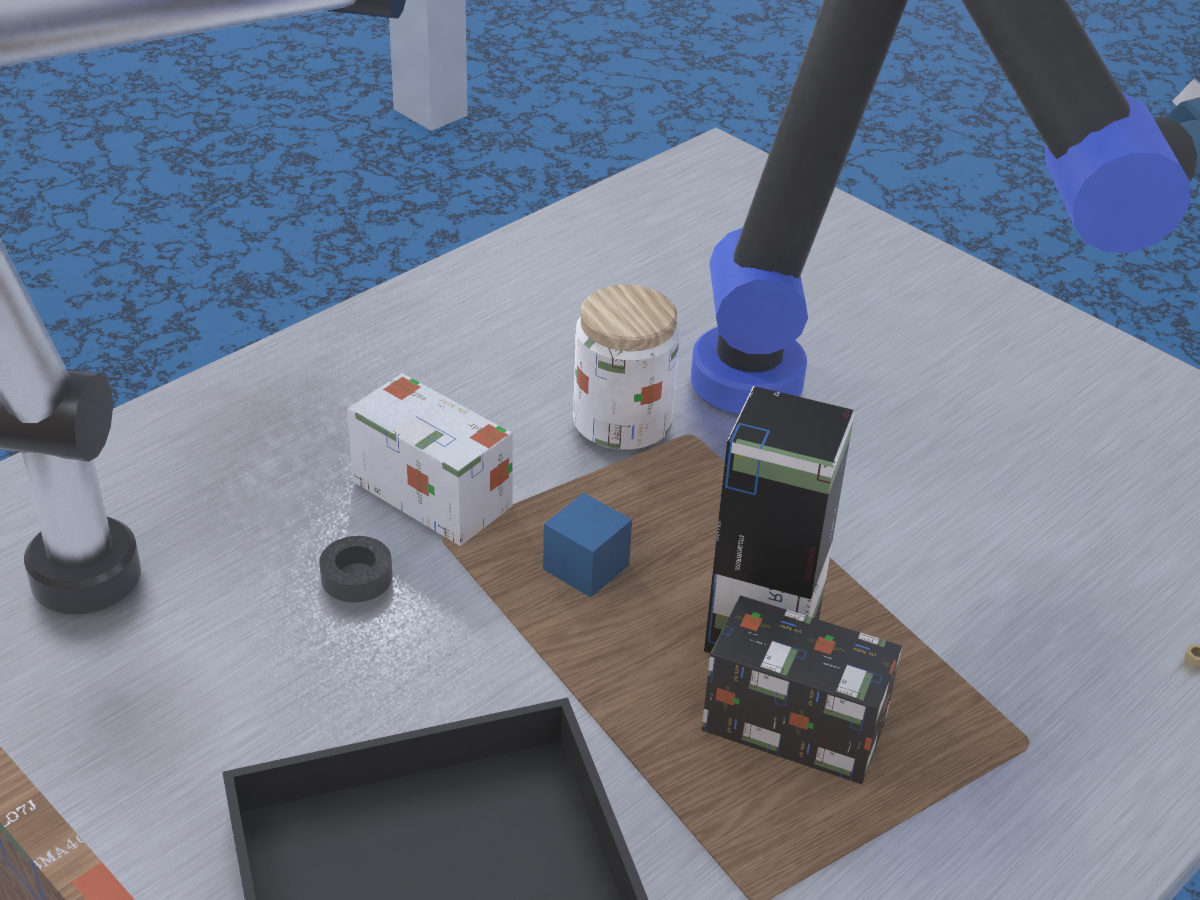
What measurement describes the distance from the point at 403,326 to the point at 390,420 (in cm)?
26.2

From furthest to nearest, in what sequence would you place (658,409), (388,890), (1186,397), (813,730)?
(1186,397)
(658,409)
(813,730)
(388,890)

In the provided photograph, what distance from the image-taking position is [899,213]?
349.4 centimetres

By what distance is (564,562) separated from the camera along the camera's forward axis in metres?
1.287

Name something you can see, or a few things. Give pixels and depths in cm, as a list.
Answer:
- jar [625,367]: 136.6 cm
- box [778,505]: 113.3 cm

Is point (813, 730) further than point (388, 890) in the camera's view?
Yes

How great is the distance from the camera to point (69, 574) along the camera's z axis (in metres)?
1.240

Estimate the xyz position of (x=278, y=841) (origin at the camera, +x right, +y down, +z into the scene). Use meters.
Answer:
(-0.216, 0.263, 1.097)

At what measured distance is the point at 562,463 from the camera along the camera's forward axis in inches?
55.78

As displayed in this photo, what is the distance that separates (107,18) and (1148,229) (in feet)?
2.305

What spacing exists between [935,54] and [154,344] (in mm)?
2131

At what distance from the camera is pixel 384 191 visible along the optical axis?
3.487 metres

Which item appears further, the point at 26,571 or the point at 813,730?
the point at 26,571

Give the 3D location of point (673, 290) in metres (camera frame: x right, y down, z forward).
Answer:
(0.073, -0.159, 1.630)

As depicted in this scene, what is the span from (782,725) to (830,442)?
20.4cm

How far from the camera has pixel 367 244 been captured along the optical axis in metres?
3.324

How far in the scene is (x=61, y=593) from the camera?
123.8 cm

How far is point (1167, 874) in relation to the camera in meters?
1.106
